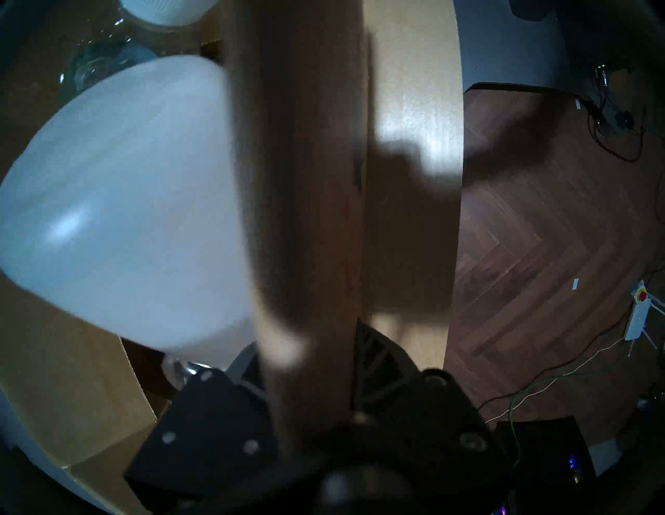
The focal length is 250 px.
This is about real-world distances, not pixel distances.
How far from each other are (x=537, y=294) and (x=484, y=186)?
1.619ft

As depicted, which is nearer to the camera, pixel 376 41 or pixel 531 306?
pixel 376 41

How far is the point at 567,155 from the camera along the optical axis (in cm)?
71.0

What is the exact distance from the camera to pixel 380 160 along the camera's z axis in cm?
15.9

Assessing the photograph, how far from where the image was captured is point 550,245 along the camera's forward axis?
2.730ft

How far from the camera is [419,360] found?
19.9cm

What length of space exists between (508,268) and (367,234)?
37.90 inches

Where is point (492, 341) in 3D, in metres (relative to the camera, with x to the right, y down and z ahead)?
(0.684, 0.353, 0.999)

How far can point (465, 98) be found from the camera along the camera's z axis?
28.76 inches

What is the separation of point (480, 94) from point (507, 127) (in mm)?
143

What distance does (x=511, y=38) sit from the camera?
0.565m

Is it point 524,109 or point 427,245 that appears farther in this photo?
point 524,109

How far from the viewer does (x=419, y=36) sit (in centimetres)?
12.9

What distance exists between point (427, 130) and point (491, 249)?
35.78 inches

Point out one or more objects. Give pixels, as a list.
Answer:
- wall (306,179)

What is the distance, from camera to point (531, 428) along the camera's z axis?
1046mm

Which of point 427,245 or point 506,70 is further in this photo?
point 506,70

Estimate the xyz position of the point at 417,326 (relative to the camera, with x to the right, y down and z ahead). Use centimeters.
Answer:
(6.6, 5.2, 19.0)
